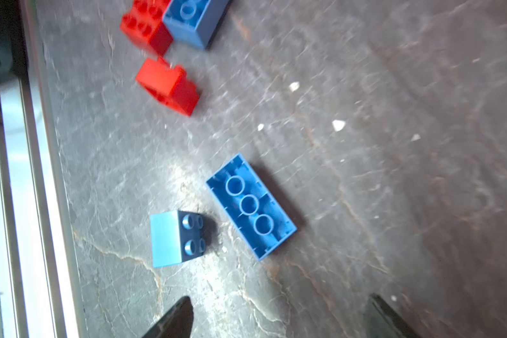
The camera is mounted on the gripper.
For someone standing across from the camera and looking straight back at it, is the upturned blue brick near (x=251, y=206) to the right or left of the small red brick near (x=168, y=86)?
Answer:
Left
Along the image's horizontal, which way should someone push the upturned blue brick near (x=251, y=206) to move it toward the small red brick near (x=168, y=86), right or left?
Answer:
Left
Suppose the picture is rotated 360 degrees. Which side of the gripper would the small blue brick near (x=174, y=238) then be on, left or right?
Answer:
Left
